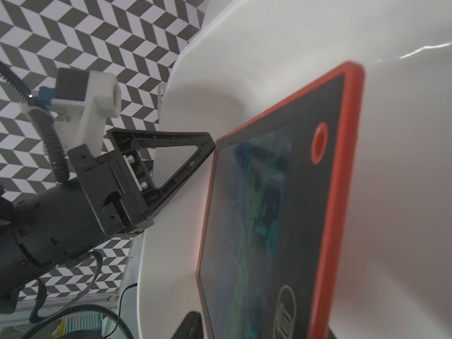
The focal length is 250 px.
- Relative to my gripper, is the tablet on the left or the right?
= right
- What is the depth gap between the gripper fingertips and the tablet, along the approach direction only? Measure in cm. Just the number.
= 2.5
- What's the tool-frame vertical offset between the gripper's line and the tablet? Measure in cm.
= up 5.1
